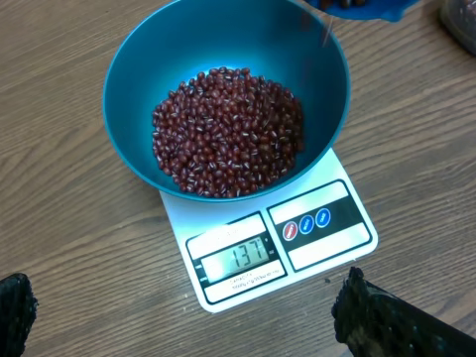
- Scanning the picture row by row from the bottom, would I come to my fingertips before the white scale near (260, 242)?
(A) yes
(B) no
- A
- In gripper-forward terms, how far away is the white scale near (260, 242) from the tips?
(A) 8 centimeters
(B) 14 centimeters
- B
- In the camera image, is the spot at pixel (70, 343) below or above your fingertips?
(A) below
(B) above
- A
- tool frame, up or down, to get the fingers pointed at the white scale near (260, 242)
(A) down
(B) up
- A
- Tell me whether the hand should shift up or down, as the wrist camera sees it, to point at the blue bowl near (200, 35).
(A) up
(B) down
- A
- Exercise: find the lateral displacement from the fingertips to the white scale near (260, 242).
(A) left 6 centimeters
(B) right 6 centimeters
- B
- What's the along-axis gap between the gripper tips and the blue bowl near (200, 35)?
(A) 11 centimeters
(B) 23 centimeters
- B
